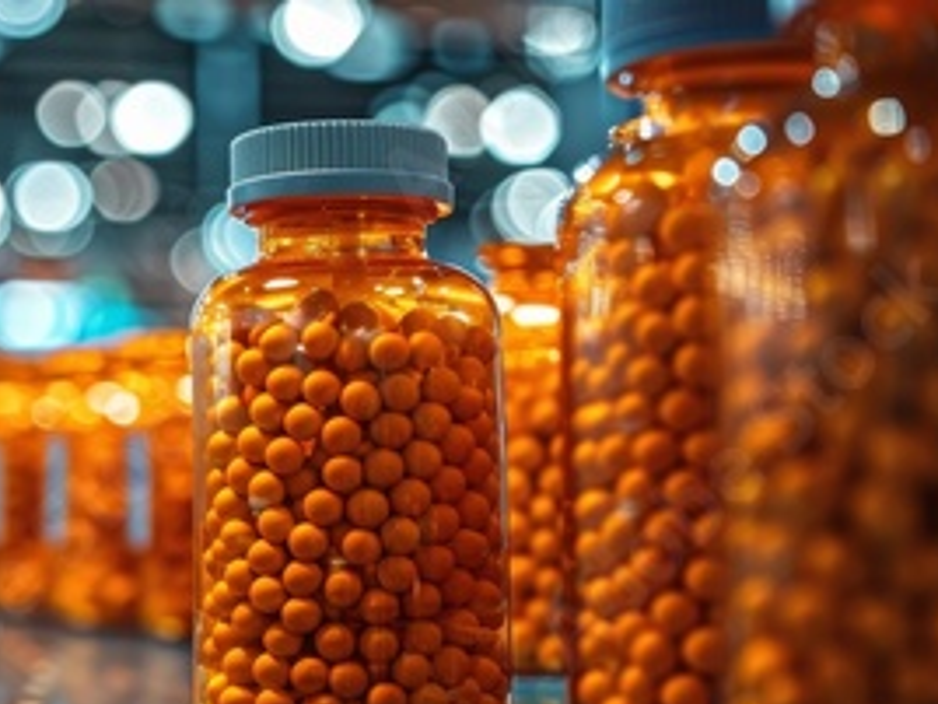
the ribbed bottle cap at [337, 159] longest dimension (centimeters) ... 4
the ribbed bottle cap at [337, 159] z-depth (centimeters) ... 48
